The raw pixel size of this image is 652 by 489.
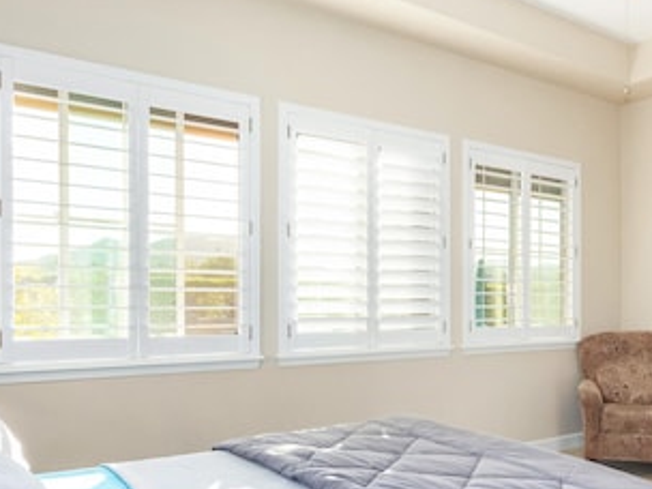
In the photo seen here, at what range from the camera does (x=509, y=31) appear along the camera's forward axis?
4.37m

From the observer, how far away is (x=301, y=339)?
4.00 metres

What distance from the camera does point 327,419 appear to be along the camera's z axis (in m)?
4.01

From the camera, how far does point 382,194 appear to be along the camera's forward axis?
432cm

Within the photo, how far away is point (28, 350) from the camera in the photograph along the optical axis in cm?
338

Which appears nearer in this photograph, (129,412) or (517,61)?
(129,412)

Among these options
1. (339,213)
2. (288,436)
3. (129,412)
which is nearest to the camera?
(288,436)

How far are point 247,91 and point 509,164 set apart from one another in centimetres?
193

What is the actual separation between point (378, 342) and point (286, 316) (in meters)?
0.63

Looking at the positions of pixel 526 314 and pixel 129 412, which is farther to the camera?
pixel 526 314

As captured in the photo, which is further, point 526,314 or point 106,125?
point 526,314

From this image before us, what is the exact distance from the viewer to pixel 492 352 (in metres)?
4.64

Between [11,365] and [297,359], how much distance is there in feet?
4.44

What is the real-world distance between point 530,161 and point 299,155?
186 cm

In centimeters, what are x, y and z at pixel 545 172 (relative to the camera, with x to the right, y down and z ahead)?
(166, -55, 504)

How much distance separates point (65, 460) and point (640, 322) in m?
4.12

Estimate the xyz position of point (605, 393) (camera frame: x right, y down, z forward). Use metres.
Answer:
(2.04, 1.08, 4.66)

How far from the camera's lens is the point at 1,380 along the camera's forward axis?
3.32 meters

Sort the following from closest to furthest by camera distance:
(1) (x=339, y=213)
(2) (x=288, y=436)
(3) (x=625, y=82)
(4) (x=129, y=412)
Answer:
(2) (x=288, y=436)
(4) (x=129, y=412)
(1) (x=339, y=213)
(3) (x=625, y=82)

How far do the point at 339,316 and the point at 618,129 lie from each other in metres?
3.03

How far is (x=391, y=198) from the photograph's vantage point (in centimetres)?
435

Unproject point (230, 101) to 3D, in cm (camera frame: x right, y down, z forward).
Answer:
(-47, -74, 393)

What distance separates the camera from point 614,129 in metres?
5.44
